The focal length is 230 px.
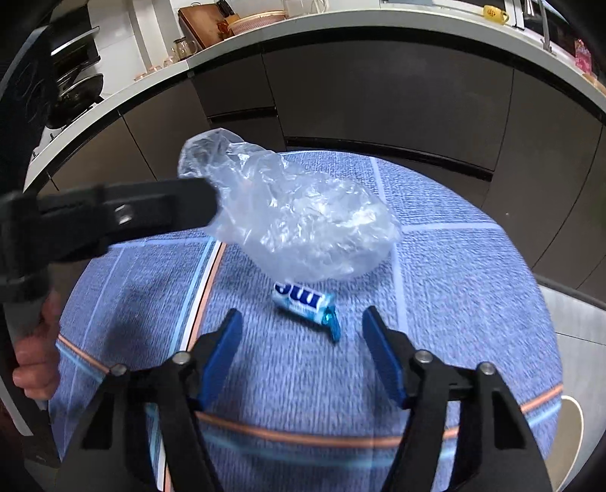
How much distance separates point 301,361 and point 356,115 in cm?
63.0

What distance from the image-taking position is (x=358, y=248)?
12.7 cm

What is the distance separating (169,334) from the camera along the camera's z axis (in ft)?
0.516

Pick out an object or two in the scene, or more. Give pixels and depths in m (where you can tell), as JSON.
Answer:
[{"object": "small blue candy wrapper", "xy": [305, 300], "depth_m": 0.140}, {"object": "crumpled clear plastic bag", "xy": [299, 219]}, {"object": "table", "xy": [473, 322], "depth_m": 0.120}]

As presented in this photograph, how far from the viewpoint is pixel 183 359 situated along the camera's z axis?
6.8cm

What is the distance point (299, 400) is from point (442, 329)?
99mm

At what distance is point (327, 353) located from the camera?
133 mm

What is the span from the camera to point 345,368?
124 mm

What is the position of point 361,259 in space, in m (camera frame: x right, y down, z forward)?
(0.034, 0.004, 0.133)

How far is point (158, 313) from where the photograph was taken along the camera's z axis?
171 mm

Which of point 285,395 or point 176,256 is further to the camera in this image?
point 176,256

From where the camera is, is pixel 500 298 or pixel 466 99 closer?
pixel 500 298

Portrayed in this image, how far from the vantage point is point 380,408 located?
105 mm

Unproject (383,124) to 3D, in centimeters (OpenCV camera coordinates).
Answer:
(21.5, -34.6, 53.8)

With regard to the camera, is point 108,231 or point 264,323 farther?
point 264,323

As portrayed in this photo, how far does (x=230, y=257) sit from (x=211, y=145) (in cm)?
9.8

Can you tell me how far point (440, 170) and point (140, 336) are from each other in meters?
0.729

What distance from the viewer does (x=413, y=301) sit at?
14.1 centimetres
